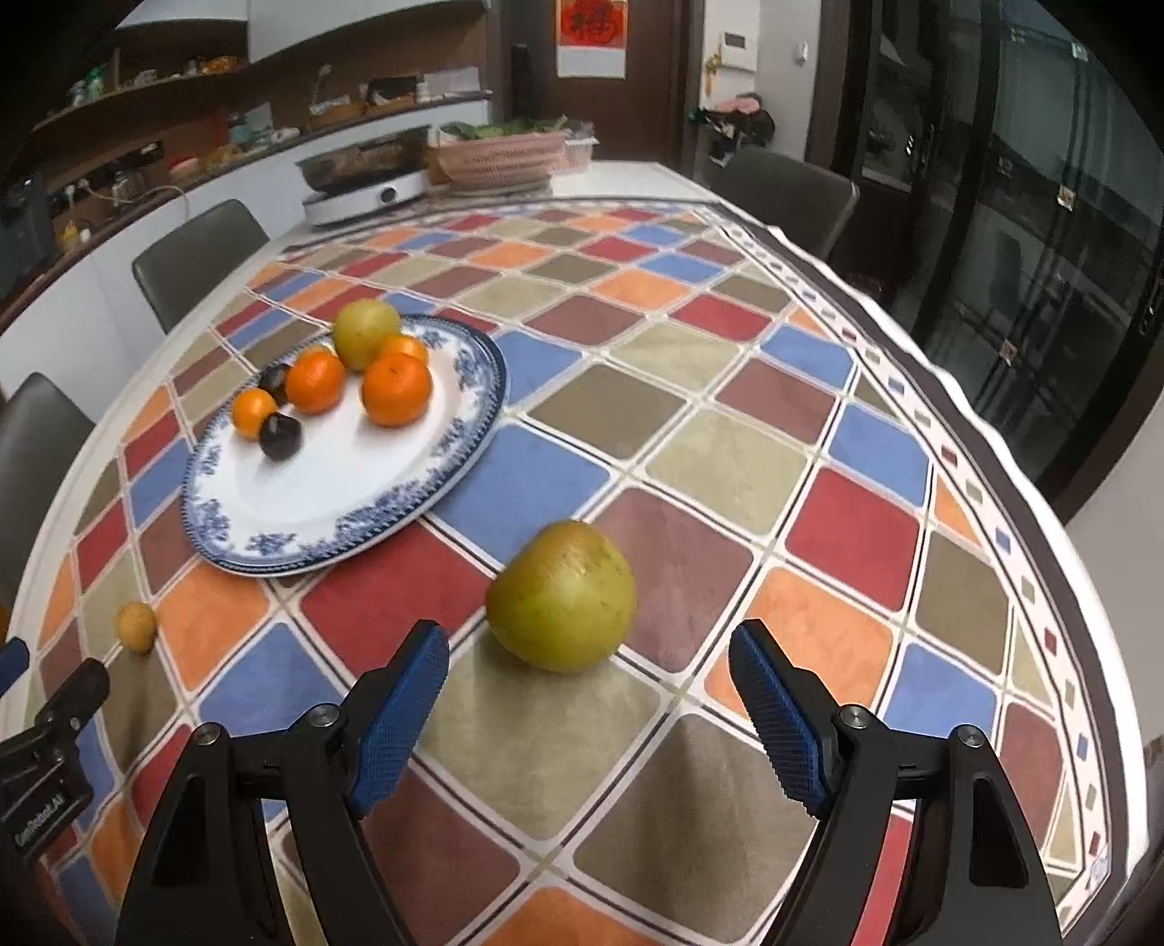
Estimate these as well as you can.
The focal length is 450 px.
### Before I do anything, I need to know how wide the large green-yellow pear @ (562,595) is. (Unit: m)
roughly 0.047 meters

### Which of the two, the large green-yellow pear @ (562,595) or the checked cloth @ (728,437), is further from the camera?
the checked cloth

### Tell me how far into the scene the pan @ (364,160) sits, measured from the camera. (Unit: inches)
roughly 19.5 inches

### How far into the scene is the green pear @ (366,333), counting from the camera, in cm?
roughly 23.8 centimeters

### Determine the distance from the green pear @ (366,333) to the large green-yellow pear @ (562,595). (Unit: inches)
roughly 8.5 inches

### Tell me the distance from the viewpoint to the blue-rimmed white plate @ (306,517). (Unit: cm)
roughly 18.7 centimeters

